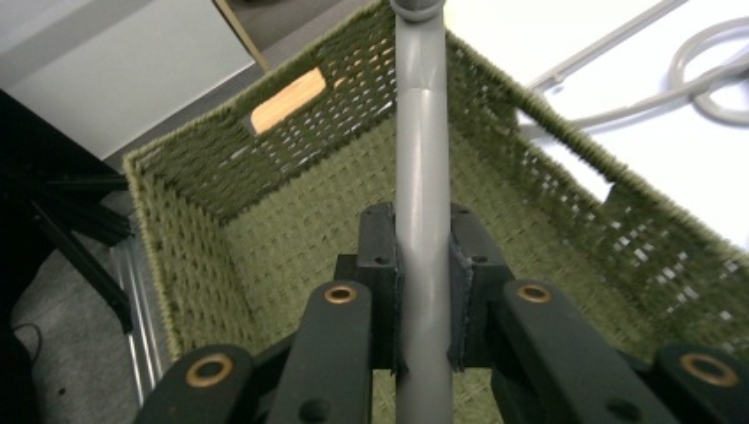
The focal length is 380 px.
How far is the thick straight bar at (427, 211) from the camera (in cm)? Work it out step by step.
True size ≈ 1.3 cm
Edge pixels: (397, 212), (450, 211)
Size in the image = sqrt((450 - 397)^2 + (212 - 211)^2) = 53 px
Distance from the camera = focal length * true size / size in the image = 380 * 1.3 / 53 = 9.3 cm
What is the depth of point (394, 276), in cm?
7.9
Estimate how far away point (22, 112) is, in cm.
90.7
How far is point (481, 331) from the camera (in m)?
0.08
